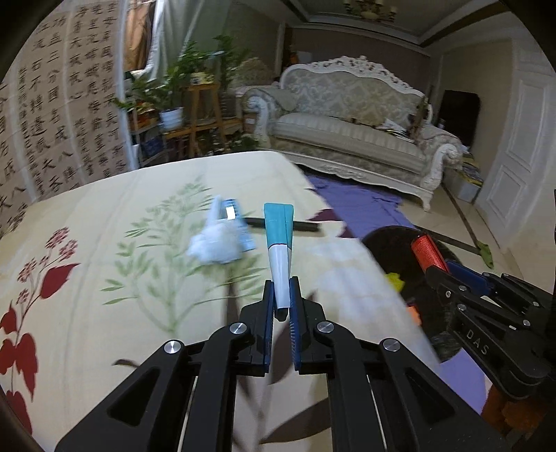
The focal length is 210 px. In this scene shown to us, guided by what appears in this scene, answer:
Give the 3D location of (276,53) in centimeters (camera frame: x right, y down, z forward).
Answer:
(-9.5, -403.2, 349.6)

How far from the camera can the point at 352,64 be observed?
165.8 cm

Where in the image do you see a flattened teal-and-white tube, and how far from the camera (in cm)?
[280, 250], 13.2 cm

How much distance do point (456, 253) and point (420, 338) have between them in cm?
154.4

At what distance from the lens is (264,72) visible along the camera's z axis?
123.33 inches

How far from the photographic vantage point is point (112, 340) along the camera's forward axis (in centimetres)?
12.7

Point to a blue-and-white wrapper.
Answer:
(240, 223)

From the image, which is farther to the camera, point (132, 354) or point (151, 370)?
point (132, 354)

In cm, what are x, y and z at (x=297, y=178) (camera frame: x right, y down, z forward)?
(2.9, -9.5, 35.8)

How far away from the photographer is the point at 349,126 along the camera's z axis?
146.1 centimetres

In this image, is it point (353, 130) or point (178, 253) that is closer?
point (178, 253)

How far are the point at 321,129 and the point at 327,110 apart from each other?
23.96 inches

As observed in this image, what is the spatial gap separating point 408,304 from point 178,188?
0.510m

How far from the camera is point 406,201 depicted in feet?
5.324

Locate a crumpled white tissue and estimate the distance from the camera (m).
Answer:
[215, 245], 0.189 m

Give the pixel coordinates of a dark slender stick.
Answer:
(295, 226)

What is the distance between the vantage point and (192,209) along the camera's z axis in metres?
0.277

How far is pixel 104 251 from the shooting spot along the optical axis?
20.1 centimetres

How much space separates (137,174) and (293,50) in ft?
18.568

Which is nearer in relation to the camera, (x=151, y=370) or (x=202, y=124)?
(x=151, y=370)

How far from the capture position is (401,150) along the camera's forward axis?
52.95 inches
